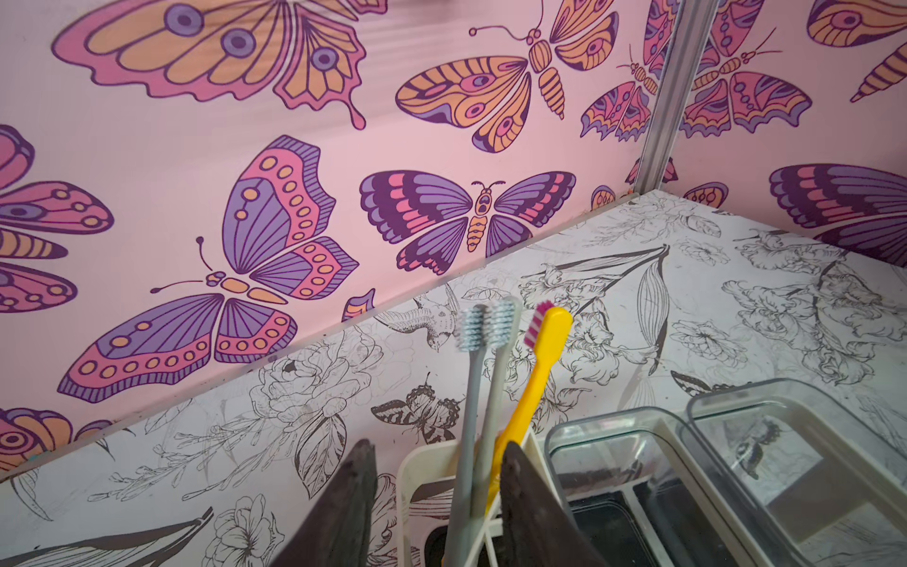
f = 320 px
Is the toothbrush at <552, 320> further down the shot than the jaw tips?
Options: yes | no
no
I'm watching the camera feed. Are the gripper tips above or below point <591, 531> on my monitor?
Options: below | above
above
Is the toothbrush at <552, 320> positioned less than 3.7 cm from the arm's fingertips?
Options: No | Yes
No
